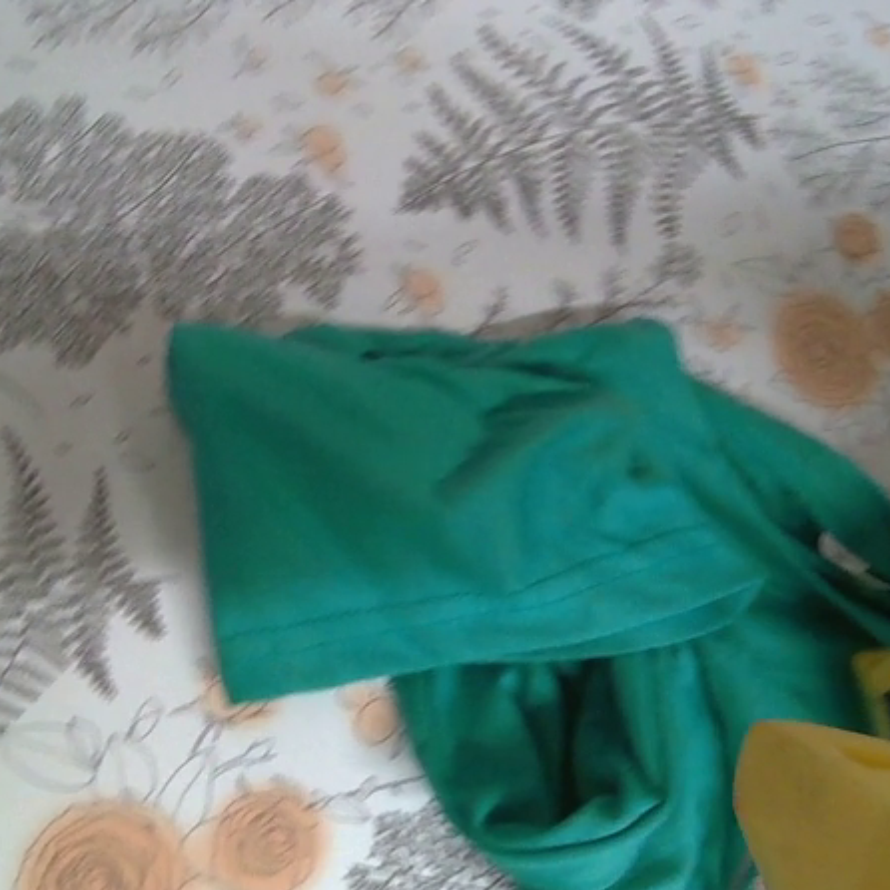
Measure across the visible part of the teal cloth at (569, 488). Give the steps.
Physical size ≈ 13.5 cm
Edge pixels: (402, 709), (673, 352)
Size in the image = √((673 - 402)² + (709 - 352)²) = 448 px
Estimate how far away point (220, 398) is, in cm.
19.9
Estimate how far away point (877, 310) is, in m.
0.290
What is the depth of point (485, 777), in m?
0.193
